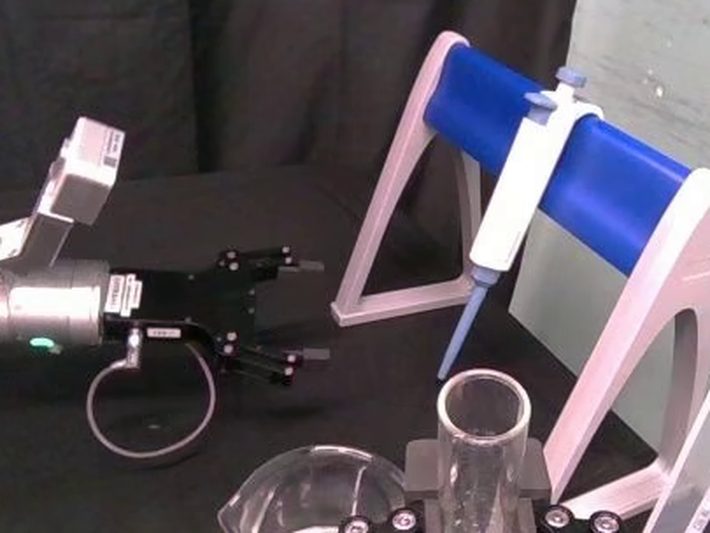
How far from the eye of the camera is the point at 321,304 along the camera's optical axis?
2.261 feet

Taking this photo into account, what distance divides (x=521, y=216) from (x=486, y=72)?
13.1cm

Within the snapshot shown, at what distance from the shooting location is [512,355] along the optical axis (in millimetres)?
642

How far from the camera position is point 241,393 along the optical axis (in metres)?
0.573

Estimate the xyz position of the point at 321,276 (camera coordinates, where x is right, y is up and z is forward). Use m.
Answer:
(-0.034, -0.010, 0.731)

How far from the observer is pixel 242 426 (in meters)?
0.544

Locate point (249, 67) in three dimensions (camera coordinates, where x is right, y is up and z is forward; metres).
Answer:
(-0.129, 0.246, 0.860)

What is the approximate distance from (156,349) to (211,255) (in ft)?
0.555

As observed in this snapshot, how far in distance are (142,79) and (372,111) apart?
0.296m

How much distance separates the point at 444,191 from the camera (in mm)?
1018

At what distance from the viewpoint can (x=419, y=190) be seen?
0.999 meters

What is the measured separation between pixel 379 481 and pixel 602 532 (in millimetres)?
250

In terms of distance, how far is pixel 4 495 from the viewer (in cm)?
47.6

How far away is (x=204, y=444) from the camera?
20.68 inches

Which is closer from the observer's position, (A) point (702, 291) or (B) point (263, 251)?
(A) point (702, 291)

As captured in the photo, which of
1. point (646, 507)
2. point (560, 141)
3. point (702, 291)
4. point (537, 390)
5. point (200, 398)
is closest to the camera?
point (702, 291)

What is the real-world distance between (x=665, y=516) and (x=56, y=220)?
0.386 meters

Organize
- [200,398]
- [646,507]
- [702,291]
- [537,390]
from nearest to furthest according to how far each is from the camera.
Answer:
[702,291] → [646,507] → [200,398] → [537,390]

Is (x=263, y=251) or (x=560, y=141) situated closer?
(x=560, y=141)

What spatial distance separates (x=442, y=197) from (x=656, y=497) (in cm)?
60.4

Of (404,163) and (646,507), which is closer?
(646,507)

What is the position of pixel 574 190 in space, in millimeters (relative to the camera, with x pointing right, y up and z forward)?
(138, 48, 423)

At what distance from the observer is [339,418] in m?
0.560
